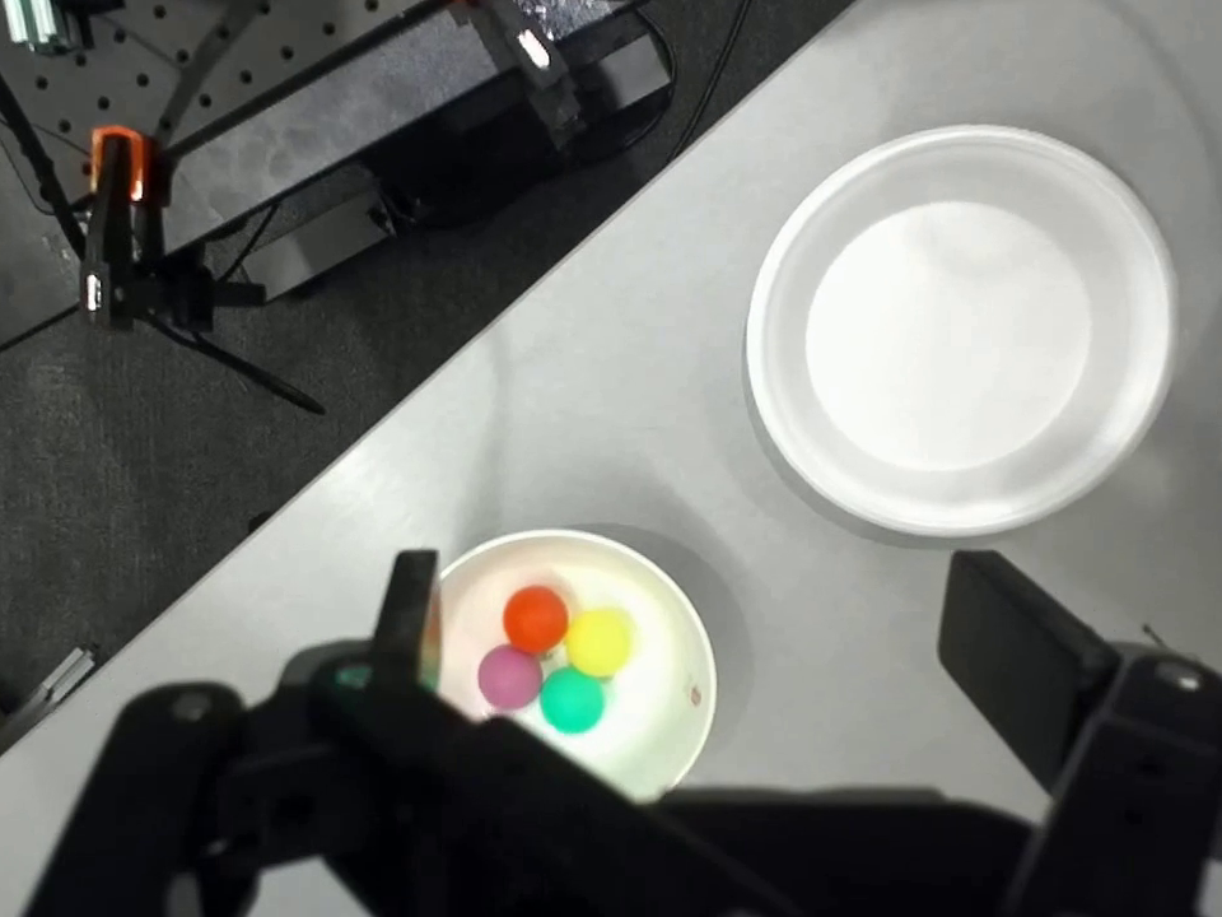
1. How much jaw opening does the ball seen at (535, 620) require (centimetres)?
4.0 cm
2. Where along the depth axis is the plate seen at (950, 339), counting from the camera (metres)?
0.529 m
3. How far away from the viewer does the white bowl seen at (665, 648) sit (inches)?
21.5 in
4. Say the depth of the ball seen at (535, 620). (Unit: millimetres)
544 mm
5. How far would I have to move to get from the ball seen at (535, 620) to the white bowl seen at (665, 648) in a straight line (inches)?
3.1 in
